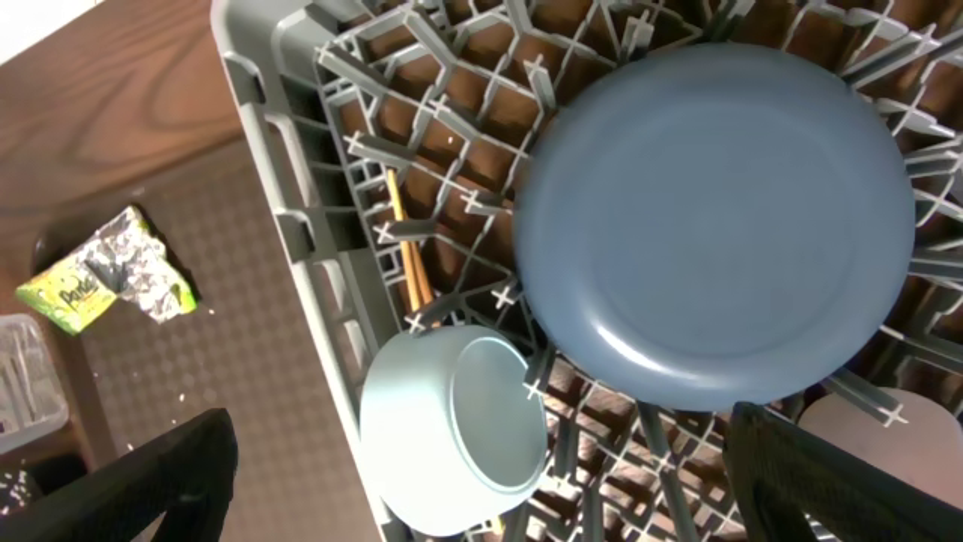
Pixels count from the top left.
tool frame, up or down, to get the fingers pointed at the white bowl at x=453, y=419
down
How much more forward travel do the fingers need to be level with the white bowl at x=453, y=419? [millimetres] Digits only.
109
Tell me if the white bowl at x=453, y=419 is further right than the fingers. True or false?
False
